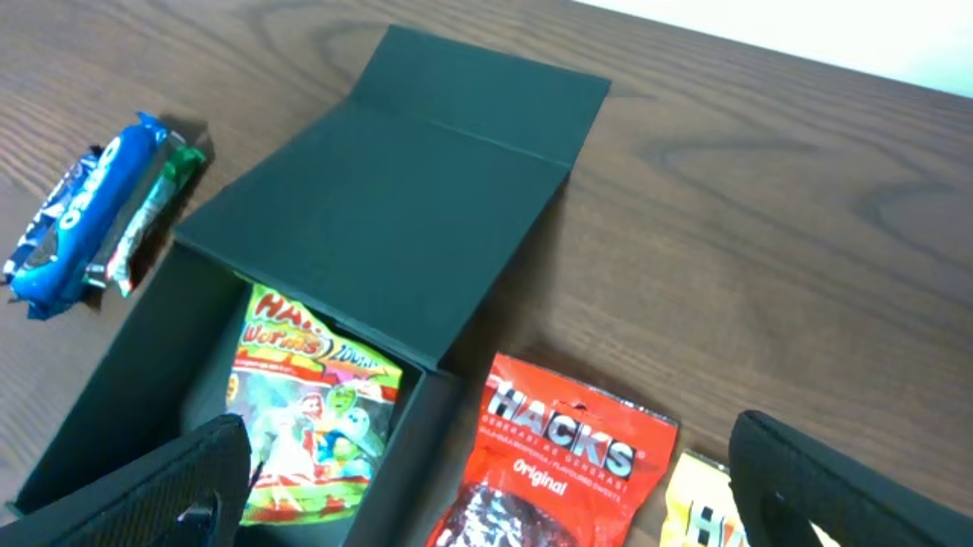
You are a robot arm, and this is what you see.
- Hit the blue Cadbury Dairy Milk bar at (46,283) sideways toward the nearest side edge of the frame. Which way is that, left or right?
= left
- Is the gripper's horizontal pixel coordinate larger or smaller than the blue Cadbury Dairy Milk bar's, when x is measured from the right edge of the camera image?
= smaller
